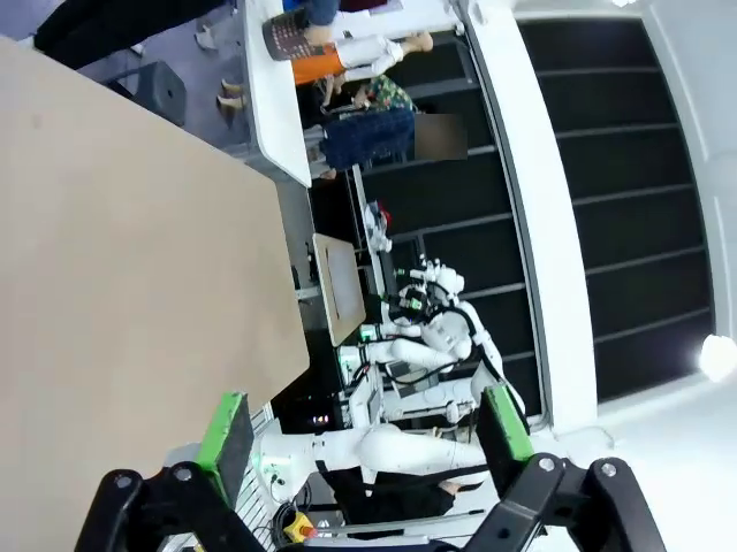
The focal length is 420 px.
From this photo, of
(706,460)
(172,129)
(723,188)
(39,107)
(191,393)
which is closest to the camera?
(39,107)

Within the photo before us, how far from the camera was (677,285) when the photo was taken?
12.619ft

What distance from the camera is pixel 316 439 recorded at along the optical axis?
1.08 metres

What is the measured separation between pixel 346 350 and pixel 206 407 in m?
1.60

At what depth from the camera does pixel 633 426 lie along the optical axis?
3.68 metres

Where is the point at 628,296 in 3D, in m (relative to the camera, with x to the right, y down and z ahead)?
(2.867, 0.150, 3.976)

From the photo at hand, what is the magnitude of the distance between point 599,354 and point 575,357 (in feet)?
1.13

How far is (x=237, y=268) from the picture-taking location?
894 millimetres

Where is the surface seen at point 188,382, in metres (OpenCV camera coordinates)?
(-0.288, 0.161, 0.619)

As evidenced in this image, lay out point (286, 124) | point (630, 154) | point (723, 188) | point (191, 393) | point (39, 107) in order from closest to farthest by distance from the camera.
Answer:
1. point (39, 107)
2. point (191, 393)
3. point (286, 124)
4. point (723, 188)
5. point (630, 154)

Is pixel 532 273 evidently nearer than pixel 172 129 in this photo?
No

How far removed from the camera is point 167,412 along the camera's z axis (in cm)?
54.8

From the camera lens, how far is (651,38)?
3621 millimetres

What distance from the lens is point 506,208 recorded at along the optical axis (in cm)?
446.9

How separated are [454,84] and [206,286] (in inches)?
173.21

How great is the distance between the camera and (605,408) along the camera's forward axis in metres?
4.08

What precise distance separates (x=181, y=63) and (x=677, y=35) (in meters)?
4.83

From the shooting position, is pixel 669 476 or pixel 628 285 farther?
pixel 628 285

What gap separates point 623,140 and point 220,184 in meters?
4.57

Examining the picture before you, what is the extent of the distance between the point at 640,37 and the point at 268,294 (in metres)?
5.39

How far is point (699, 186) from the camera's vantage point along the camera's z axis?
3650 mm

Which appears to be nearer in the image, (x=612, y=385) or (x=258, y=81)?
(x=258, y=81)

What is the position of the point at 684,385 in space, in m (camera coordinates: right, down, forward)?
(3.736, 1.217, 3.806)
